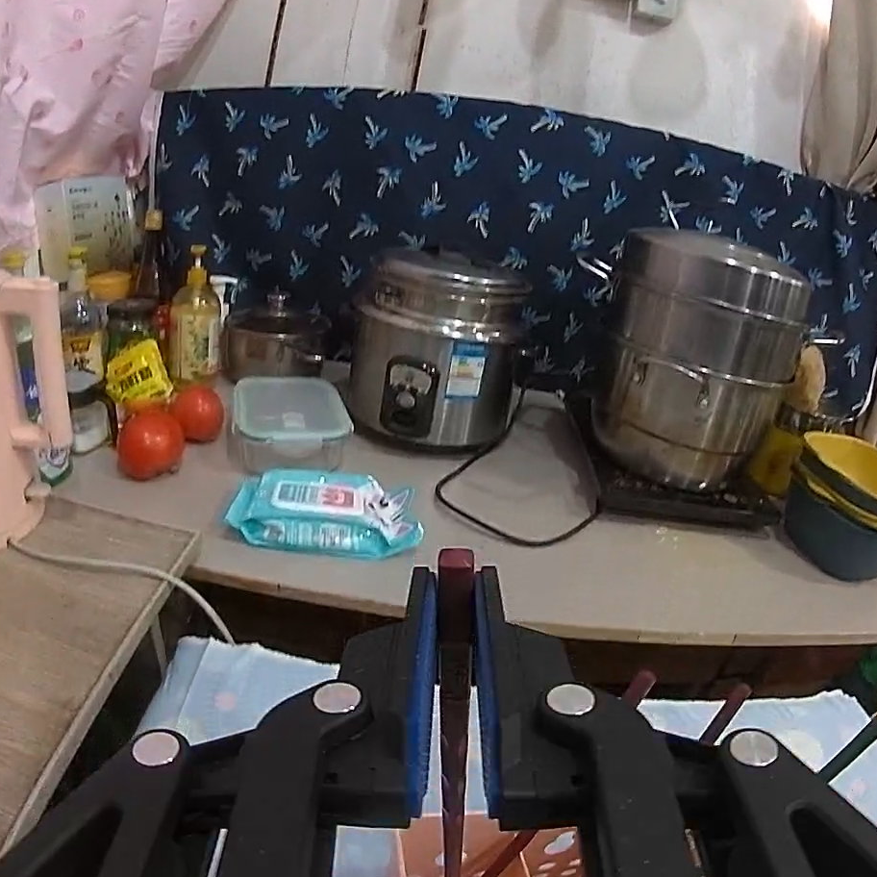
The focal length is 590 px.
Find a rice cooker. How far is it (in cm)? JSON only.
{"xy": [444, 362], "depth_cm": 75.8}
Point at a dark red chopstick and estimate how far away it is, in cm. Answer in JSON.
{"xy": [455, 669], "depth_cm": 12.0}
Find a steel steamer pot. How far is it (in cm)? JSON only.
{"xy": [702, 373], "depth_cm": 66.5}
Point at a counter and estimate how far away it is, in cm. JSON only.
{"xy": [548, 564], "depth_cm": 63.1}
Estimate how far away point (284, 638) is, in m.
0.570
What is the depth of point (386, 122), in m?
0.897
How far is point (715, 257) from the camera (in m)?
0.632
